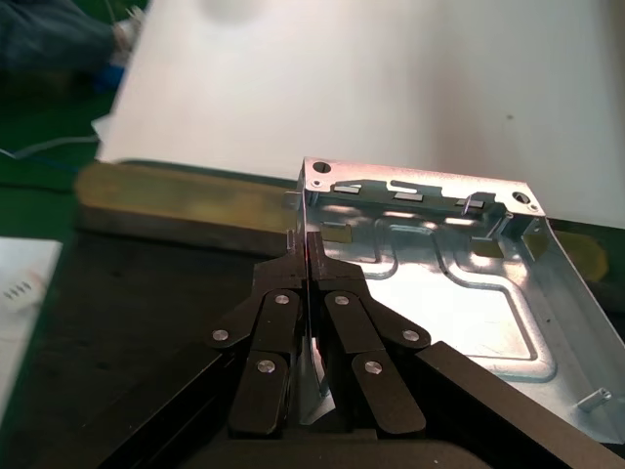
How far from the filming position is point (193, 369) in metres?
0.085

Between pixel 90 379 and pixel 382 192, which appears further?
pixel 90 379

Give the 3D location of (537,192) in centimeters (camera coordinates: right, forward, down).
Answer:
(19.8, 39.3, -3.7)

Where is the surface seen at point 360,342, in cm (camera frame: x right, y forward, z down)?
(1.1, 9.7, 2.4)

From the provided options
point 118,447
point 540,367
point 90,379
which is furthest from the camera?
point 90,379

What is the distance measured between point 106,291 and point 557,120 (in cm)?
42.5

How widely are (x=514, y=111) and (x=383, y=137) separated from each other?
132mm

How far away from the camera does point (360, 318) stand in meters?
0.107

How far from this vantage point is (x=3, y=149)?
4.077ft

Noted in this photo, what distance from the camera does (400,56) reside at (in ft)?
1.437

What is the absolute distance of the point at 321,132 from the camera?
1.296 feet

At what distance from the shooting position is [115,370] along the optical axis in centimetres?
26.1

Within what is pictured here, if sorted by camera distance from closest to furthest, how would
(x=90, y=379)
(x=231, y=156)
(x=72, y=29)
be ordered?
1. (x=90, y=379)
2. (x=231, y=156)
3. (x=72, y=29)

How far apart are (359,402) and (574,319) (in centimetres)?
13.7

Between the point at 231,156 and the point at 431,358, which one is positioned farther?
the point at 231,156

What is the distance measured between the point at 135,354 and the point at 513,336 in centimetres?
21.9

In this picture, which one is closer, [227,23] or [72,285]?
[72,285]

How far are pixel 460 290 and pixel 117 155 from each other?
0.311m

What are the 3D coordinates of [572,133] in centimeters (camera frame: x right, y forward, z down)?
(24.2, 41.9, -9.5)

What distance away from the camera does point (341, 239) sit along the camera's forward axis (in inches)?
7.54

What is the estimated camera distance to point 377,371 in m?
0.087

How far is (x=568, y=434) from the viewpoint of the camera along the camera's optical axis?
75 mm

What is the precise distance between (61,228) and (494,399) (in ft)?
4.293
